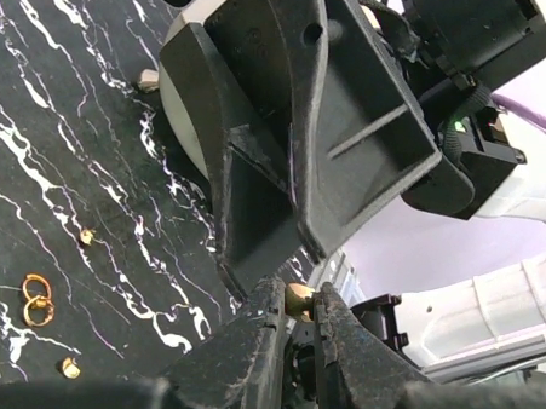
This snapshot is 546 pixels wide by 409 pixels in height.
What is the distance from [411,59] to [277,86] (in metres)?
0.078

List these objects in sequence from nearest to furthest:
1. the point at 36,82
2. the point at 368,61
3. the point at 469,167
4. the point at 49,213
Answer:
the point at 368,61 → the point at 469,167 → the point at 49,213 → the point at 36,82

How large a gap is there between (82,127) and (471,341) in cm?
41.7

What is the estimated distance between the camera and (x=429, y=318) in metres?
0.509

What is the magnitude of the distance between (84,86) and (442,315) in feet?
1.333

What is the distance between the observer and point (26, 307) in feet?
1.167

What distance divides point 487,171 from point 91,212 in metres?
0.311

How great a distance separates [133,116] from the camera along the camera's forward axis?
21.57 inches

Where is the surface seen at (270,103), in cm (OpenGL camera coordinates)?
(-0.1, 4.2, -21.9)

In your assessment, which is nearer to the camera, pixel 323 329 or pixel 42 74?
pixel 323 329

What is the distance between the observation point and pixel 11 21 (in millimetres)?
459

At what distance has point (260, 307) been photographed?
11.3 cm

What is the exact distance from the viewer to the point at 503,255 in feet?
2.590

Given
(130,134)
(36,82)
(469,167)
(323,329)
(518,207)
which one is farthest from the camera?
(130,134)

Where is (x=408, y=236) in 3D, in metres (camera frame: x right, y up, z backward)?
(0.218, -0.051, -0.826)

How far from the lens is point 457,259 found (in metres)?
0.816

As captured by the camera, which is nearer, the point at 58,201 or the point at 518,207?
the point at 518,207

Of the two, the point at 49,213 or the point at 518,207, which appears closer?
the point at 518,207

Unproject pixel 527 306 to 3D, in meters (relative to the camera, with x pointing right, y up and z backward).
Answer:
(0.235, -0.094, -0.464)

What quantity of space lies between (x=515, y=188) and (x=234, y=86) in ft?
0.682

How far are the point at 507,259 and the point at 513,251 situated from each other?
0.017 metres

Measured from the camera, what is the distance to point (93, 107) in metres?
0.501

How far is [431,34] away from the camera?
0.820ft
